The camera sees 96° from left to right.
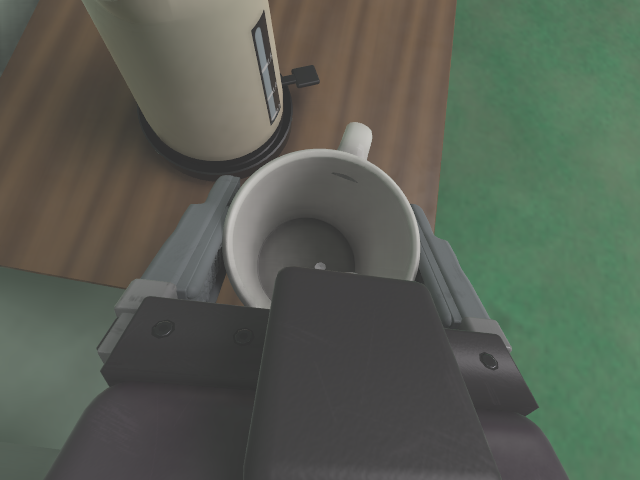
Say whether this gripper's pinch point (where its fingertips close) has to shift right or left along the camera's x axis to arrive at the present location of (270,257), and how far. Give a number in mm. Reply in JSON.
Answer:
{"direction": "left", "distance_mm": 34}

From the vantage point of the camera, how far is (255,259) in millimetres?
186

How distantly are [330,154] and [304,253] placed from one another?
93mm

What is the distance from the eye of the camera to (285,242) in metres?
0.202

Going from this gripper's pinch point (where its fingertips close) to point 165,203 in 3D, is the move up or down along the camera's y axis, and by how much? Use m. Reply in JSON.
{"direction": "up", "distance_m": 0.028}

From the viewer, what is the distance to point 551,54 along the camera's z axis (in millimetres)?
1485

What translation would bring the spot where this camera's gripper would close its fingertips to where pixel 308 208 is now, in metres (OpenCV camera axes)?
(-0.007, -0.005, 0.030)

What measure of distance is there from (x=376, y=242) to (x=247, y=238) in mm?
69

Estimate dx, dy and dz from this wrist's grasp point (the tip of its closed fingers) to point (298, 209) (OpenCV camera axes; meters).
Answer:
(-0.014, -0.005, 0.030)

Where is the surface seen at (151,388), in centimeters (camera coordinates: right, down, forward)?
(-3.2, 2.8, 5.5)

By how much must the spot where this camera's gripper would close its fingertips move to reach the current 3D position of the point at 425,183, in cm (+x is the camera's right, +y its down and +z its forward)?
(14.2, -6.1, 23.1)

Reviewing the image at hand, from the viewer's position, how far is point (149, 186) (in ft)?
1.121

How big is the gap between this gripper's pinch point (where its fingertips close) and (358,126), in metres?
0.047

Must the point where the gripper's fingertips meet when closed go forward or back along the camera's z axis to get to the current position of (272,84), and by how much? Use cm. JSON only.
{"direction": "forward", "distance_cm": 12.4}

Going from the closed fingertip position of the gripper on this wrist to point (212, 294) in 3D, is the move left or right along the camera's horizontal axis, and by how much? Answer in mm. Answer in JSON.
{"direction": "left", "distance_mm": 42}

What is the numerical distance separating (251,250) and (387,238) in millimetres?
76

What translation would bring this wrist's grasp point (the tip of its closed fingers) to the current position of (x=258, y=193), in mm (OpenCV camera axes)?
(-27, -5, -31)

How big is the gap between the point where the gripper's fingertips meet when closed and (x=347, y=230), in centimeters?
4.4

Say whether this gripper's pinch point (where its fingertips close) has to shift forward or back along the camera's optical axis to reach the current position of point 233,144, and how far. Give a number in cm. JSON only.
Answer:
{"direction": "forward", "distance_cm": 14.6}

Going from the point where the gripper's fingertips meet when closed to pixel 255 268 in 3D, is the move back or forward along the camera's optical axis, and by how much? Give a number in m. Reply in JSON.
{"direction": "forward", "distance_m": 0.028}
